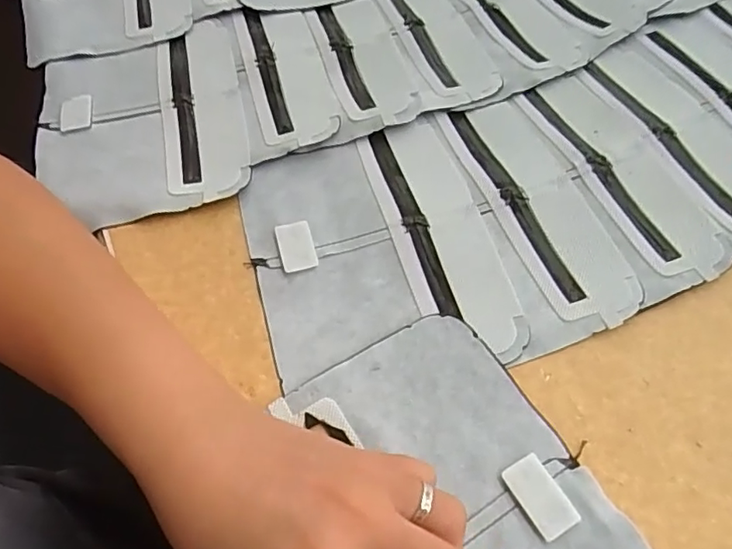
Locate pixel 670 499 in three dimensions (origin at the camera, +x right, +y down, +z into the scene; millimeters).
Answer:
(134, 100, 244)

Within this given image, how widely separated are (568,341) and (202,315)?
19.0 centimetres

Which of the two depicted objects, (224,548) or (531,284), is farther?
(531,284)

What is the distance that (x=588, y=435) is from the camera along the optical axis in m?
0.260

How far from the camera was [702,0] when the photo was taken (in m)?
0.424

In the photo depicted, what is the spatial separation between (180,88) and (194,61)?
4.2cm

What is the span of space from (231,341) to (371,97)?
0.191 m

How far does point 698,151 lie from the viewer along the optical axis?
347mm

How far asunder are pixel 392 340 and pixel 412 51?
230 mm

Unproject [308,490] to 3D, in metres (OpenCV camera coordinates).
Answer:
(-0.020, 0.075, 0.193)

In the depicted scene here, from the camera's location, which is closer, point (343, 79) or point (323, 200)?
point (323, 200)

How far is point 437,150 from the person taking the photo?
34.9cm

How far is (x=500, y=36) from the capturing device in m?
0.415

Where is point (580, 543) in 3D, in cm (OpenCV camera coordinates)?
(9.0, 11.2, 23.1)

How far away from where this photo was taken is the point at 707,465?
0.824 feet

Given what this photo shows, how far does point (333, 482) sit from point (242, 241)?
0.531 ft

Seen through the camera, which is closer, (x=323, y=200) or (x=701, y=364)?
(x=701, y=364)

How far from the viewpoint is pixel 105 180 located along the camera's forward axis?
331 millimetres

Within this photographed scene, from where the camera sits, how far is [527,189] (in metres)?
0.328

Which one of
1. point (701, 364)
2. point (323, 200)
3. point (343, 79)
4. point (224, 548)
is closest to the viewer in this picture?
point (224, 548)

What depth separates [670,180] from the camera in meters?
0.333

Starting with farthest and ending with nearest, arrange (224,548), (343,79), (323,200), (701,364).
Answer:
(343,79), (323,200), (701,364), (224,548)

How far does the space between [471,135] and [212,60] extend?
0.194m
